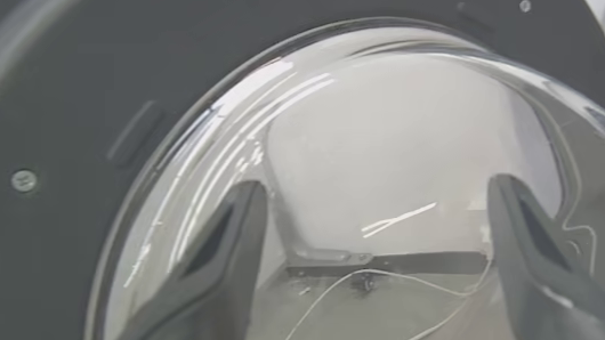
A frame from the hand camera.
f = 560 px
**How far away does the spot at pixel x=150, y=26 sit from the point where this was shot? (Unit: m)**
0.229

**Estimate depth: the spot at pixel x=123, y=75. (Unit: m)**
0.227

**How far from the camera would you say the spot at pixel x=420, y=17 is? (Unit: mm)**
279

